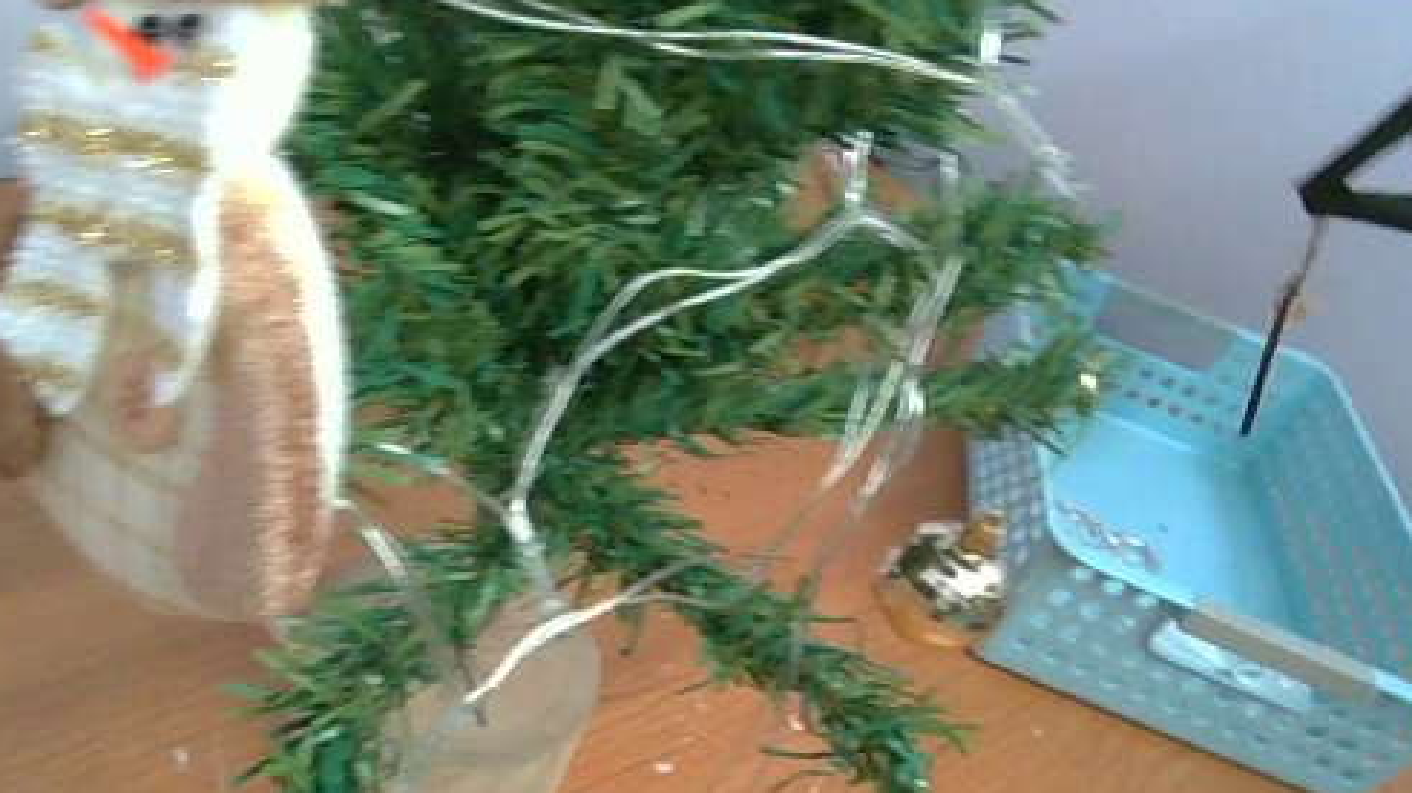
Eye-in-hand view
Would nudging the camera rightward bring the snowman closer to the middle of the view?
no
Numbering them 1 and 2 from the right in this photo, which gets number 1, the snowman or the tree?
the tree
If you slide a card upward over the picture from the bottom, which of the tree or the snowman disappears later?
the tree
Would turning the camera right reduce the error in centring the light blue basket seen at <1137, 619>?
yes
